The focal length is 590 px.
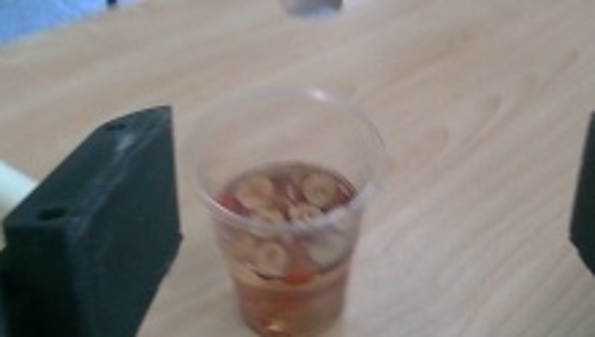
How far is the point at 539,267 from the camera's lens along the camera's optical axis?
0.28 metres

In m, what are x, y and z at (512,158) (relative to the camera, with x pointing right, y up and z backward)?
(0.123, 0.006, -0.333)

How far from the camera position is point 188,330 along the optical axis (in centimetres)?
26.7

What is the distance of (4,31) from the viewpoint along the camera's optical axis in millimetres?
1500

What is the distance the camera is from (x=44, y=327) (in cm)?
7.0

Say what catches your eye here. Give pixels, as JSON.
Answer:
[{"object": "cup", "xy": [286, 210]}]

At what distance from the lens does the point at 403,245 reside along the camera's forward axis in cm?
29.4

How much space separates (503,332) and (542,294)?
0.095 feet

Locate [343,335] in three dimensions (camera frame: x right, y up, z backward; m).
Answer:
(0.021, -0.073, -0.263)

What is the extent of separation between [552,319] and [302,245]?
134mm

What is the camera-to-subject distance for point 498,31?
0.42 m

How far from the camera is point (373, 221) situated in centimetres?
30.5

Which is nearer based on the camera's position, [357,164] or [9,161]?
[357,164]

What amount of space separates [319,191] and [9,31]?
150.2cm

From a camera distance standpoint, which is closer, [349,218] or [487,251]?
[349,218]

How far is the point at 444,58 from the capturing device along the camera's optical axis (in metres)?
0.40

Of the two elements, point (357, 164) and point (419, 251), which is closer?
point (357, 164)

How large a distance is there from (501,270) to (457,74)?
0.503ft
